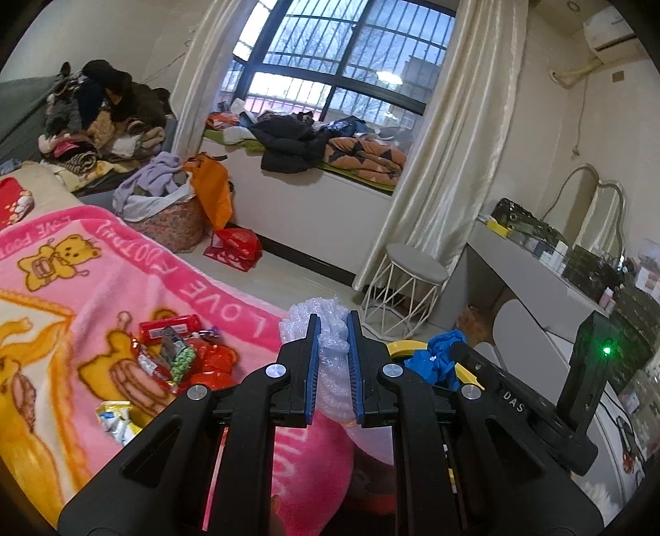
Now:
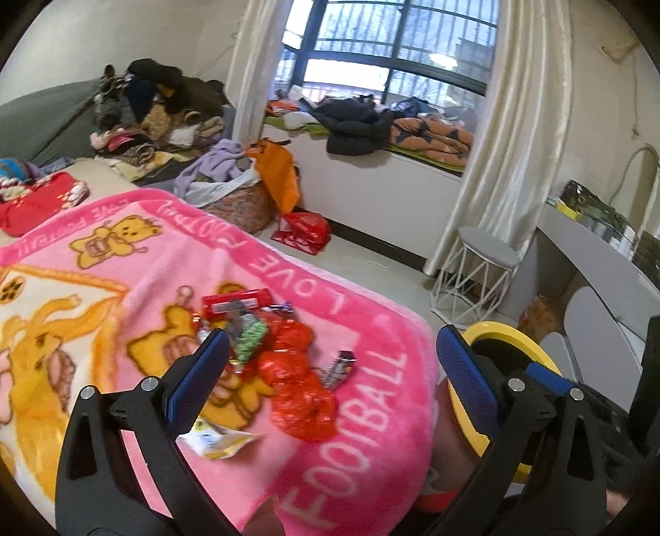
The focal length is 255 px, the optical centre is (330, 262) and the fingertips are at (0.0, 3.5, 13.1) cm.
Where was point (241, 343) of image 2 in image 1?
[175, 366]
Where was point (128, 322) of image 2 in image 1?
[76, 347]
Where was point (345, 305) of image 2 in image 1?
[267, 328]
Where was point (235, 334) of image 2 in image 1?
[169, 358]
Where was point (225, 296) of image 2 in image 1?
[159, 322]
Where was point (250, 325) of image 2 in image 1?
[181, 350]
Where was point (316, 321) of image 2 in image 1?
[240, 344]
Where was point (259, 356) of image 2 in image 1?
[189, 378]
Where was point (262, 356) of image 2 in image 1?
[193, 378]
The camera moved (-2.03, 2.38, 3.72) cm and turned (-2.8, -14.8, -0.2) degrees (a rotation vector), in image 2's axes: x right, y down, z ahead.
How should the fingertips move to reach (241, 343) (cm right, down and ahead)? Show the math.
Same point in image 1: (175, 366)
Lens distortion: too large to triangulate
Depth ≈ 23.1 cm
Right of the camera ≈ -8.7 cm
Down from the camera ≈ 8.0 cm
From the fingertips = (right, down, depth) - fingertips = (-8.7, 8.0, 23.1) - (0.0, 3.5, 13.1) = (-8.7, 4.5, 10.0) cm
If I closed now, would that point be between the fingertips? no
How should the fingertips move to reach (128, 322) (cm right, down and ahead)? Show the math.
Same point in image 1: (76, 347)
Lens distortion: too large to triangulate
Depth ≈ 22.7 cm
Right of the camera ≈ -24.2 cm
Down from the camera ≈ 7.2 cm
From the fingertips = (right, down, depth) - fingertips = (-24.2, 7.2, 22.7) - (0.0, 3.5, 13.1) = (-24.2, 3.7, 9.6) cm
If I closed now, would that point be between the fingertips? no
